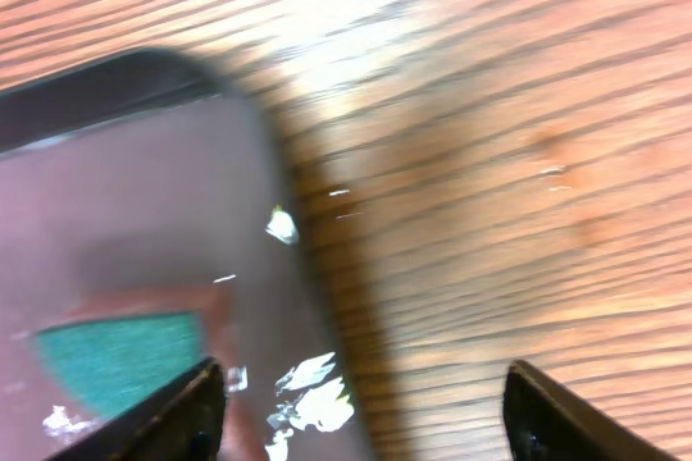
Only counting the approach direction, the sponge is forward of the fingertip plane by 25 mm.
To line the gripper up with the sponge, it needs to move 74 mm left.
